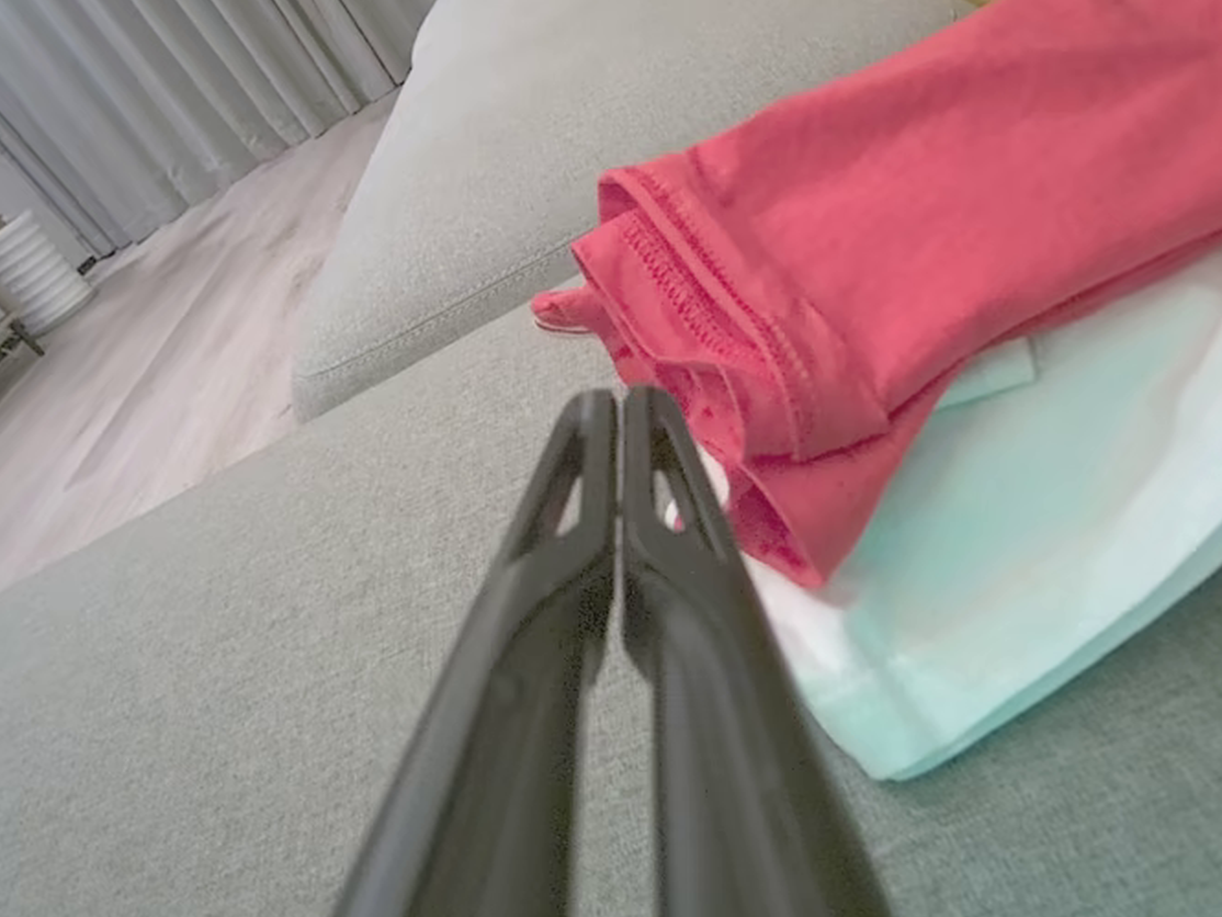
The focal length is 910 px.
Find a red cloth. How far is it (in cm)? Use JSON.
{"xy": [987, 182], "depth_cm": 19.2}
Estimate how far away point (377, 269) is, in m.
0.658
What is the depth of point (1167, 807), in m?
0.144
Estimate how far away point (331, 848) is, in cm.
21.3
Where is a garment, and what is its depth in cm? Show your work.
Pixel: (1101, 467)
Opposite edges: (1012, 342), (1200, 582)
Size in the image = sqrt((1200 - 1012)**2 + (582 - 342)**2) = 305 px
True size ~ 5.2 cm
Depth = focal length * true size / size in the image = 910 * 5.2 / 305 = 15.5 cm
